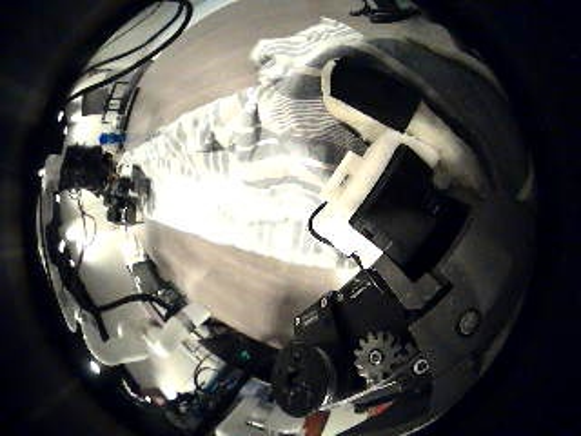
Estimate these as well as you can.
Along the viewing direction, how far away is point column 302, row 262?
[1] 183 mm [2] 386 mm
[1]

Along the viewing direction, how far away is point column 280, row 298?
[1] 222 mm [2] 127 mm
[1]

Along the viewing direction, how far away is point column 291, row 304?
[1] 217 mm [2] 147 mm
[1]

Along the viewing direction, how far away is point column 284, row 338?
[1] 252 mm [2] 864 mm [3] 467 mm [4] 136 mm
[1]

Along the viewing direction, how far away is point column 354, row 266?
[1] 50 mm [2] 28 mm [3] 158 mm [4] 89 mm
[3]

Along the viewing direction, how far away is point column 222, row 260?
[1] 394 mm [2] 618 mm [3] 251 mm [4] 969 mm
[3]

